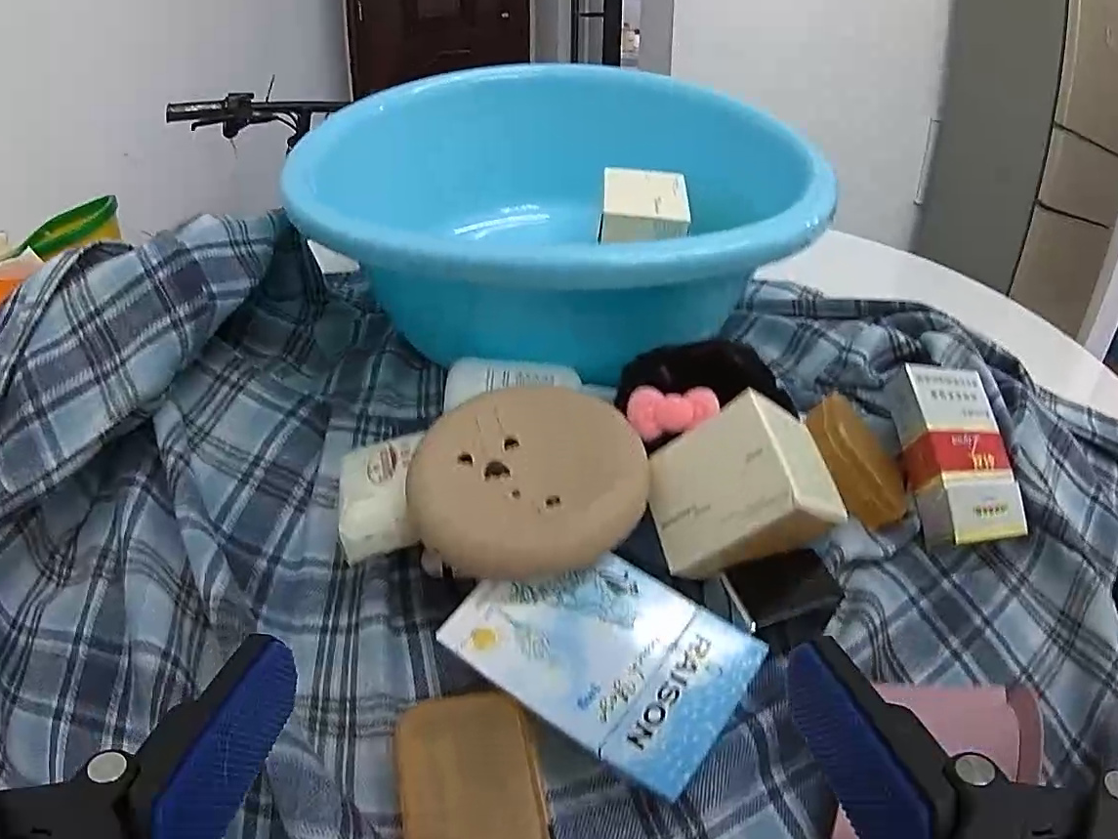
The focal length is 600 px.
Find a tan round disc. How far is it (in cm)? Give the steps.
Pixel: (528, 481)
Edge pixels: (406, 483), (649, 483)
Size in the image = 649 - 406 = 243 px
Physical size ~ 7.9 cm
Distance from the camera = focal length * physical size / size in the image = 600 * 7.9 / 243 = 19.5 cm
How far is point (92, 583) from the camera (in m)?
0.188
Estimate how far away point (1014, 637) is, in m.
0.195
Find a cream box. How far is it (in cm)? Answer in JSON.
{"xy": [644, 202], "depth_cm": 35.0}
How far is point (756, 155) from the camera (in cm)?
32.9
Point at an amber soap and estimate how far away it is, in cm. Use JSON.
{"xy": [468, 795], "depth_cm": 14.8}
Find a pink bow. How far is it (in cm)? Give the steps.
Pixel: (674, 409)
Edge pixels: (628, 422), (712, 390)
Size in the image = sqrt((712 - 628)**2 + (422 - 390)**2) = 90 px
Physical size ~ 3.3 cm
Distance from the camera = focal length * physical size / size in the image = 600 * 3.3 / 90 = 22.0 cm
